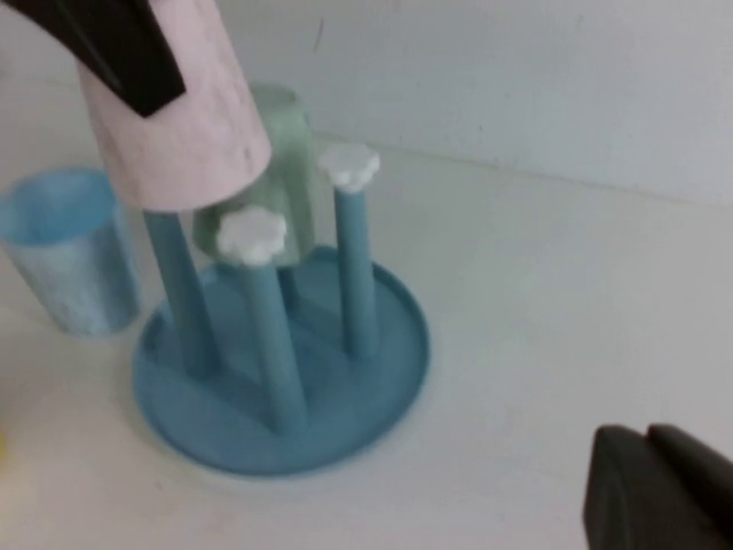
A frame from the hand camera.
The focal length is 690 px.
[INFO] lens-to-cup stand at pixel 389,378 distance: 0.43 metres.
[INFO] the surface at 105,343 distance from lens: 0.47 metres.
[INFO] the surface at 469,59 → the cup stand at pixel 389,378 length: 0.26 metres.
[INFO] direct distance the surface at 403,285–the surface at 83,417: 0.22 metres.
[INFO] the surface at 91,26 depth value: 0.24 metres.
